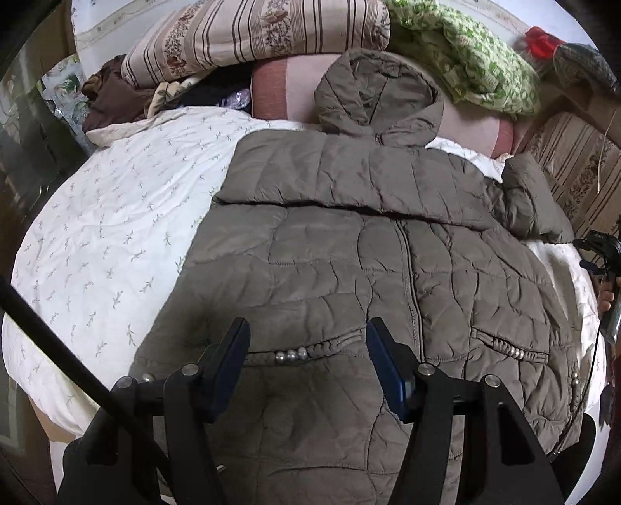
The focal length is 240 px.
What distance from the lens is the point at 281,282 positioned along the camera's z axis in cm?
22.9

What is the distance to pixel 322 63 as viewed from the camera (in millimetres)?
445

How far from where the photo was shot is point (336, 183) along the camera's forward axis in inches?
11.10

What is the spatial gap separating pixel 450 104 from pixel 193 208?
25.82 inches

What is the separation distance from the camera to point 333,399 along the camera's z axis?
0.539ft

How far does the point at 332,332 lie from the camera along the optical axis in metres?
0.197

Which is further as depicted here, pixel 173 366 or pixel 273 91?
pixel 273 91

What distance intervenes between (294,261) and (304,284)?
29 mm

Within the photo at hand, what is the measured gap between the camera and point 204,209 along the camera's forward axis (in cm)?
33.0

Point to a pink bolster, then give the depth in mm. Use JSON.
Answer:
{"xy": [280, 89], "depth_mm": 483}

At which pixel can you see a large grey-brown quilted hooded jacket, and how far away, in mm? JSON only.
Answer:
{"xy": [349, 248], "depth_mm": 259}

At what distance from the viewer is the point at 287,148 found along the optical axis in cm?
32.3

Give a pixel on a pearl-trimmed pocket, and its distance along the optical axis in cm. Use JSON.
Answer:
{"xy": [291, 354], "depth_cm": 18.8}

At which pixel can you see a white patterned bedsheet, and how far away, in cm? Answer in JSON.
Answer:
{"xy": [116, 232], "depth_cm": 29.5}

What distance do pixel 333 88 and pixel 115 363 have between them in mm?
549

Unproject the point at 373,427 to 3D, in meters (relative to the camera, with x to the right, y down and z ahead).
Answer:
(0.049, 0.128, 0.146)

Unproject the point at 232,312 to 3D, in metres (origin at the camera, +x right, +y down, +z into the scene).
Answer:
(-0.071, 0.048, 0.209)

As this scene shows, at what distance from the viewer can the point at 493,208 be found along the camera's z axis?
323mm

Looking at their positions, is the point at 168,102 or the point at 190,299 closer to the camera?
the point at 190,299

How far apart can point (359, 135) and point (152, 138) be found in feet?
1.652

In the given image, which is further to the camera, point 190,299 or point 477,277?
point 477,277

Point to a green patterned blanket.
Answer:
(477,58)
